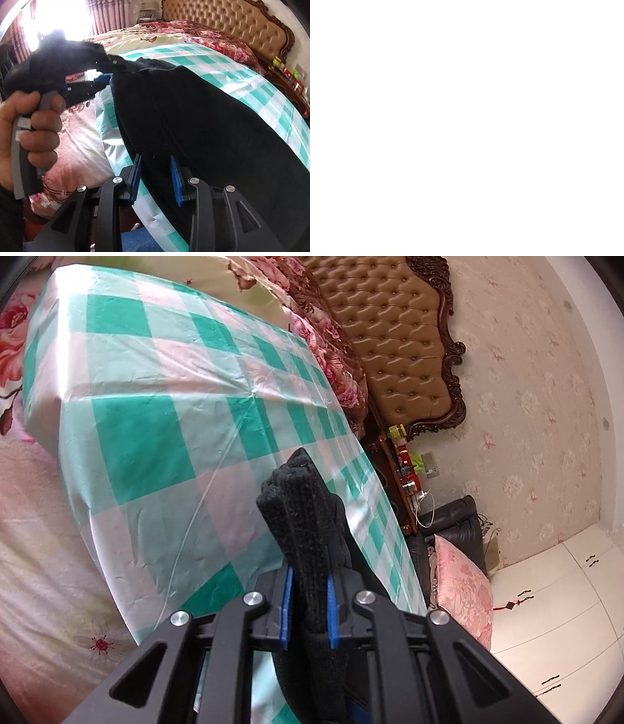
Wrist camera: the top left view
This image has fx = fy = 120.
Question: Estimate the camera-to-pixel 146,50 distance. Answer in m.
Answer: About 0.388 meters from the camera.

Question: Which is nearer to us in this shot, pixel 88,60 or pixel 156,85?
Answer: Pixel 88,60 is closer.

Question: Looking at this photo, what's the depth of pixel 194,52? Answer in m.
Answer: That's 0.390 meters.

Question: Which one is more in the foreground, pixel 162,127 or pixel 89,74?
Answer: The closer one is pixel 162,127.

